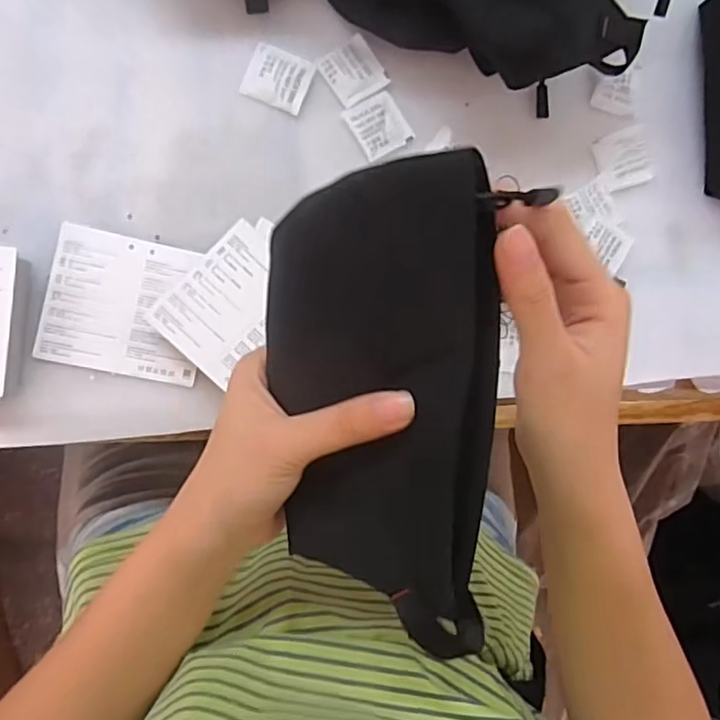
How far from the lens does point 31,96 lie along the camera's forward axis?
0.414 m

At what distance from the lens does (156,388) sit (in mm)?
419

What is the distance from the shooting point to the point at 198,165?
1.393 ft

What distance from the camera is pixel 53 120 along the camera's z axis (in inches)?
16.32

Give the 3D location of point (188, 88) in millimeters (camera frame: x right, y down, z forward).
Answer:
(-113, -182, 424)

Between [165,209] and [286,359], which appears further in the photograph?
[165,209]

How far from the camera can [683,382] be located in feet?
1.494

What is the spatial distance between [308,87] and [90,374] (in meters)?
0.244

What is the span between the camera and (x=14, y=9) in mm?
416

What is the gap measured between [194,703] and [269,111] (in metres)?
0.361

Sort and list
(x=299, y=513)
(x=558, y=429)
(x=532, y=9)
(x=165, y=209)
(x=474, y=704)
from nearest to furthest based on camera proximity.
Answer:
1. (x=558, y=429)
2. (x=299, y=513)
3. (x=474, y=704)
4. (x=532, y=9)
5. (x=165, y=209)

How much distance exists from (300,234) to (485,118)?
10.65 inches

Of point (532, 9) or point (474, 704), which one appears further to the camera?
point (532, 9)

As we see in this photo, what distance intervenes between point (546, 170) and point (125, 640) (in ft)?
1.326

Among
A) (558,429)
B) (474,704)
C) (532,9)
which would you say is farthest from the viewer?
(532,9)

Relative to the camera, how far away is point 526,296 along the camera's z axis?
0.746 feet

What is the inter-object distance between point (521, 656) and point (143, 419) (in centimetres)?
31.4

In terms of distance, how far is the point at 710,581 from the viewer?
1116mm

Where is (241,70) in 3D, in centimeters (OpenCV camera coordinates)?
(-7.8, -19.7, 42.7)

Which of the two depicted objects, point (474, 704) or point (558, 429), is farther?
point (474, 704)

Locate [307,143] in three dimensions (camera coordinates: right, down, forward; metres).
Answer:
(-0.034, -0.150, 0.430)

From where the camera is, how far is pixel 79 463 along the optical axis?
525 millimetres
